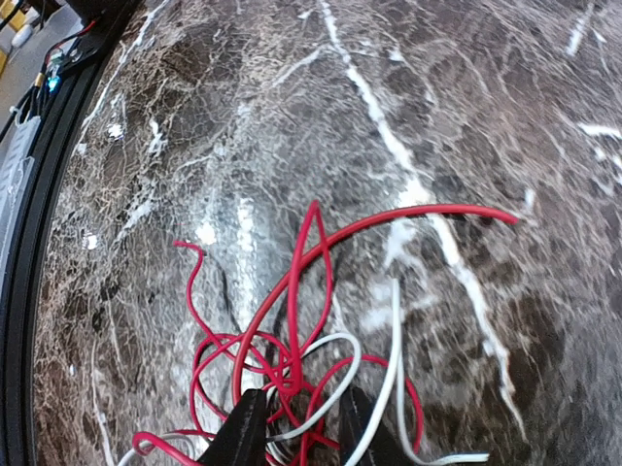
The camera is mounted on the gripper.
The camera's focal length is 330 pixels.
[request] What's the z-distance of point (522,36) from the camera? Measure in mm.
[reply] around 133 mm
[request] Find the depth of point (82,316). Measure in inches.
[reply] around 5.6 in
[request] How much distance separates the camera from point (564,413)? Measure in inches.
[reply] around 3.1 in
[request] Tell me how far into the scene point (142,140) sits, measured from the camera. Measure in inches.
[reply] around 6.8 in
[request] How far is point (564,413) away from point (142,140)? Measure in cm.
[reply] around 23.6 cm
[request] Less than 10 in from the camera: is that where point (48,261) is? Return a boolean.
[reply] true
